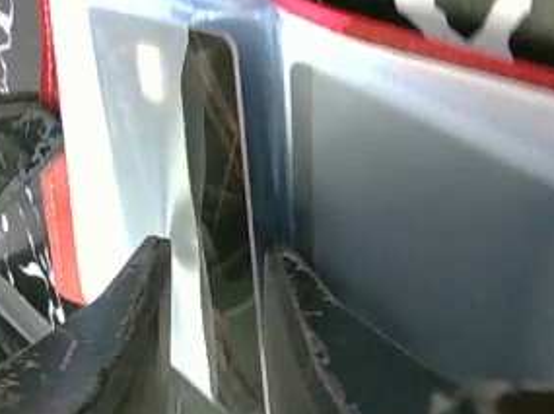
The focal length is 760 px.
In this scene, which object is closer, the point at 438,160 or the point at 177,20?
the point at 438,160

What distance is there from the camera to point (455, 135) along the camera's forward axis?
110 mm

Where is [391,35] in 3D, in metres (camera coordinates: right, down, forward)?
(0.017, -0.026, 0.114)

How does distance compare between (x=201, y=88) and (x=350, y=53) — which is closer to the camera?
(x=350, y=53)

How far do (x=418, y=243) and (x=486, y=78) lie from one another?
31mm

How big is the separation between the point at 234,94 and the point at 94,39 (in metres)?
0.046

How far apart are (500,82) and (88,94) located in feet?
0.332

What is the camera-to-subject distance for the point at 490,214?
0.364 feet

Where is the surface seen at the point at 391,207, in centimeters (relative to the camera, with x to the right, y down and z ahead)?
(1.8, 0.0, 12.4)

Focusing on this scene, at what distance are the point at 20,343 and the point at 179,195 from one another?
20.9cm

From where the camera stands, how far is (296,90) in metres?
0.130

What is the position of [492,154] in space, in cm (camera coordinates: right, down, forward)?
(3.0, -0.7, 10.7)

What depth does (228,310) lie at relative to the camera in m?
0.162

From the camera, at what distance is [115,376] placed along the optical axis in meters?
0.088

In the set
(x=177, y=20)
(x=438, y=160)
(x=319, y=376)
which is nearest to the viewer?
(x=319, y=376)

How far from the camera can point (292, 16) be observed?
0.125 meters

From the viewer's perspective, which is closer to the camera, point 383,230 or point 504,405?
point 504,405

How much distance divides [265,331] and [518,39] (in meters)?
0.075

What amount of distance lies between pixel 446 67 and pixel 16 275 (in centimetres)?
24.2

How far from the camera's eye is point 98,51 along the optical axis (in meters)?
0.162

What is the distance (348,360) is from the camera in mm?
89

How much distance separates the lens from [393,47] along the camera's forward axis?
0.114 metres

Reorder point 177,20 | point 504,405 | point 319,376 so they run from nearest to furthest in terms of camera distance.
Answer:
point 504,405 < point 319,376 < point 177,20
